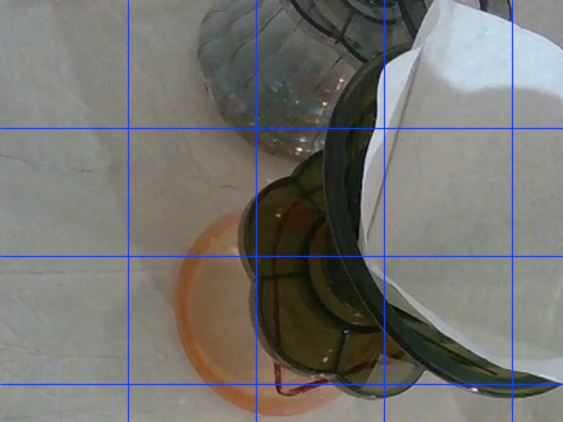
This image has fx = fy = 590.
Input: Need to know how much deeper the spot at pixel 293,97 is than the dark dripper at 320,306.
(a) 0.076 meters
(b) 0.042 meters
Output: (a)
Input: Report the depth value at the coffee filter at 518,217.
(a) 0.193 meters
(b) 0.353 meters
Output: (a)
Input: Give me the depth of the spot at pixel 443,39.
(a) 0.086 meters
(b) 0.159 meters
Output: (b)
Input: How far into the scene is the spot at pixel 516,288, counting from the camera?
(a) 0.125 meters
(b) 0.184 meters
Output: (b)
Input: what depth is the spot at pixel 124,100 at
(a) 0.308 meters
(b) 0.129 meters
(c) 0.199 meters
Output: (a)
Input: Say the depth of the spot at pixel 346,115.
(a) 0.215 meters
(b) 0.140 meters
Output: (b)
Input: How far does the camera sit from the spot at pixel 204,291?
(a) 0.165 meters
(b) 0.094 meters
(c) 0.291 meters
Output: (c)
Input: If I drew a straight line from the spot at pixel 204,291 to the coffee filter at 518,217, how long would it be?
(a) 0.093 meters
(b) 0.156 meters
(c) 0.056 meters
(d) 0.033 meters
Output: (b)
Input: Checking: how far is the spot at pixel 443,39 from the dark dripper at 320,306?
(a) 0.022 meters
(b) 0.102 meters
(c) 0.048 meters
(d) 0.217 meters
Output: (b)
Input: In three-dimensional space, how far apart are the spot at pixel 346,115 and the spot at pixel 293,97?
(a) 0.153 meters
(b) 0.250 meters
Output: (a)
